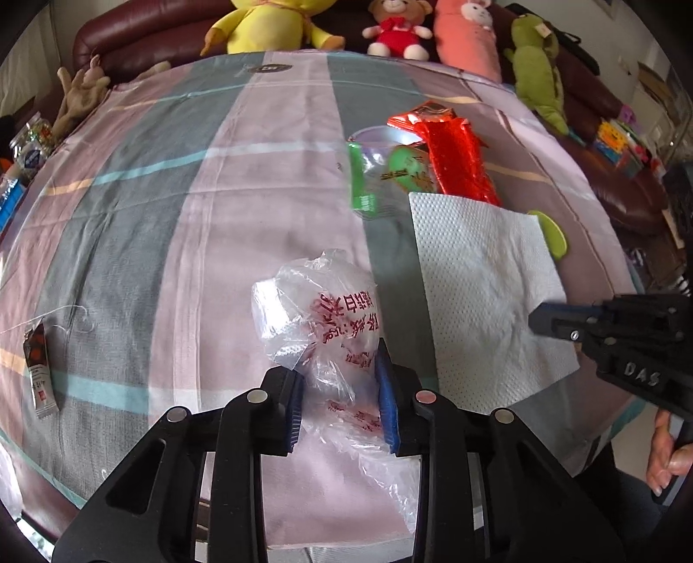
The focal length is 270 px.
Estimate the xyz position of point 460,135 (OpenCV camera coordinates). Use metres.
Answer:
(0.095, -0.114, 0.170)

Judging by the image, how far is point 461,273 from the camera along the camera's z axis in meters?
0.142

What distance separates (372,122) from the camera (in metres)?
0.259

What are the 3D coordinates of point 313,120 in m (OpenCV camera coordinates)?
(-0.027, -0.173, 0.249)

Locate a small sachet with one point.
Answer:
(39, 368)

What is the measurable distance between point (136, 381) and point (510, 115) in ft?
2.099

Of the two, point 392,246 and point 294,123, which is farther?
point 294,123

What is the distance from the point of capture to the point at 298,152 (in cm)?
21.5

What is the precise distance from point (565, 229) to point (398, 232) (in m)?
0.218

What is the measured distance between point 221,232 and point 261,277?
47mm

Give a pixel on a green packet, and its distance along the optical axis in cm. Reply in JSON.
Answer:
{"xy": [361, 182], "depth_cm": 16.4}

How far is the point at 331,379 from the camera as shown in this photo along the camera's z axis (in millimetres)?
94

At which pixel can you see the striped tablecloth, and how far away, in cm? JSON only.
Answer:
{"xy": [173, 173], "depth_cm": 19.4}

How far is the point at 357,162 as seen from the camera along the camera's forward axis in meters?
0.171

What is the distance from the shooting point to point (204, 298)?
0.140m

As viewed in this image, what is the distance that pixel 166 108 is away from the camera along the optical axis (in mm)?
269

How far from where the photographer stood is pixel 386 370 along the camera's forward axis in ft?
0.303

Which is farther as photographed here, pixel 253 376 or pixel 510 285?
pixel 510 285

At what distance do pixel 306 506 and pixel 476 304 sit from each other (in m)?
0.142
